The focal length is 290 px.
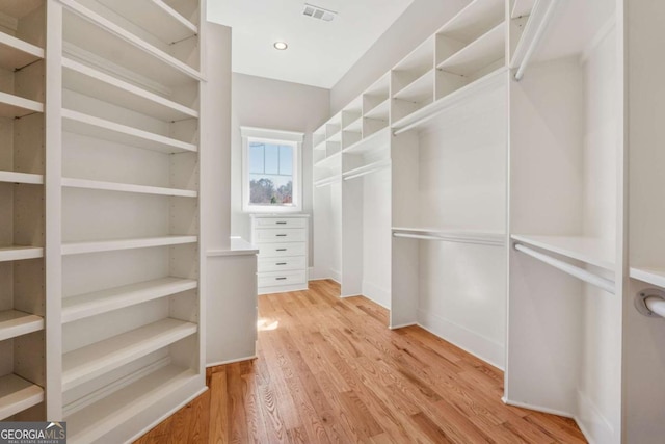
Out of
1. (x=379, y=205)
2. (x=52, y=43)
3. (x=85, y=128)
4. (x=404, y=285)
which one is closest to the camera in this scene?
(x=52, y=43)

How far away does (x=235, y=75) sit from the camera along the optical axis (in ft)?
13.6

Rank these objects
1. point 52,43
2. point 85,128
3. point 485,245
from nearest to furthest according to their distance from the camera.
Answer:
point 52,43 → point 85,128 → point 485,245

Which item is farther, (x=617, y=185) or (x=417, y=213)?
(x=417, y=213)

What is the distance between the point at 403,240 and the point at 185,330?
1.82 meters

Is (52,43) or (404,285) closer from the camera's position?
(52,43)

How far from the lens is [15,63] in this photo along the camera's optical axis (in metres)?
1.07

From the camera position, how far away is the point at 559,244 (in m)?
1.05

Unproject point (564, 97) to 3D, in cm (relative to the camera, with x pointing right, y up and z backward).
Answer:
(117, 63, -146)

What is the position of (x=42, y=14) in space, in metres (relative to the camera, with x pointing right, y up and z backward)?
(-1.04, 0.75, -1.04)

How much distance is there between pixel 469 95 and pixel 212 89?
1694 millimetres

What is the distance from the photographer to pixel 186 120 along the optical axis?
1.70 metres

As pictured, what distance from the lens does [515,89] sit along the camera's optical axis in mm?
1502

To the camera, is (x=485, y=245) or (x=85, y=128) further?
(x=485, y=245)

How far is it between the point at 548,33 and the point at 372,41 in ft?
8.49

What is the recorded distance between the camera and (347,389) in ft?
5.47

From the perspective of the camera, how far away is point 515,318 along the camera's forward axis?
4.92 ft

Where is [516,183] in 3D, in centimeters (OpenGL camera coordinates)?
(95, 20, -150)

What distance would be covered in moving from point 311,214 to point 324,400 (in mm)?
3207

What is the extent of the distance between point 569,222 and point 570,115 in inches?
20.9

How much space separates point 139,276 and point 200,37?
4.55ft

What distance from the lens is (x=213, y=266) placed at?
1.94 meters

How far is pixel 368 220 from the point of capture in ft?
11.6
